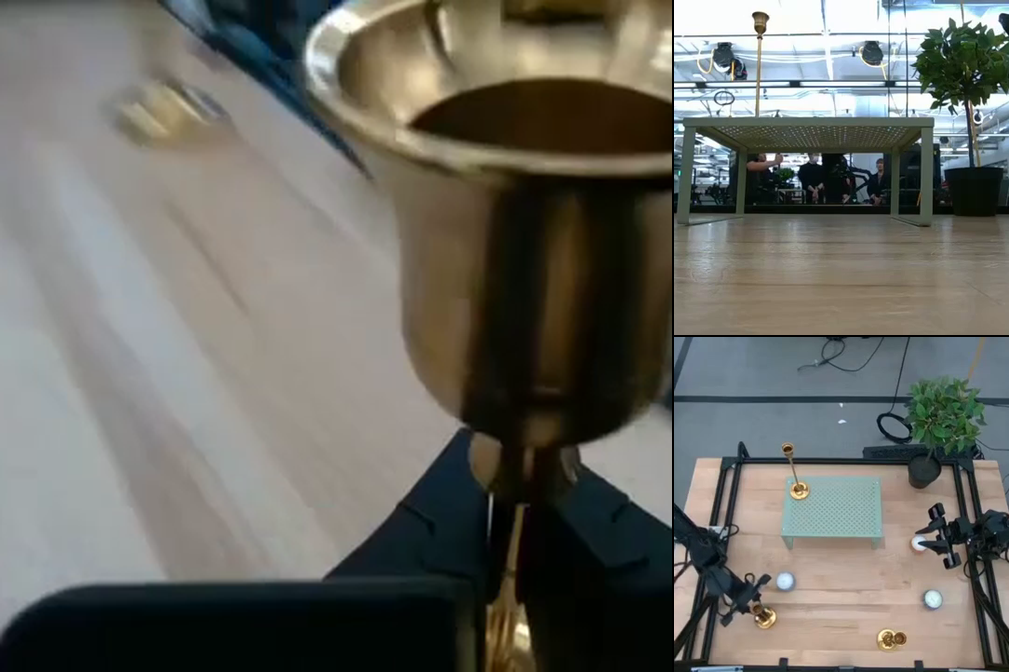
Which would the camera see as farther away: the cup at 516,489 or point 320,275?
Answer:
Probably point 320,275.
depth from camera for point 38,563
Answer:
I'd say 20.0 cm.
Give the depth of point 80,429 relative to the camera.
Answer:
23.9 cm, roughly.
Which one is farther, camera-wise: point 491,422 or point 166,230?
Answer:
That would be point 166,230.
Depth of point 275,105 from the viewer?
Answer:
Around 46.9 cm.
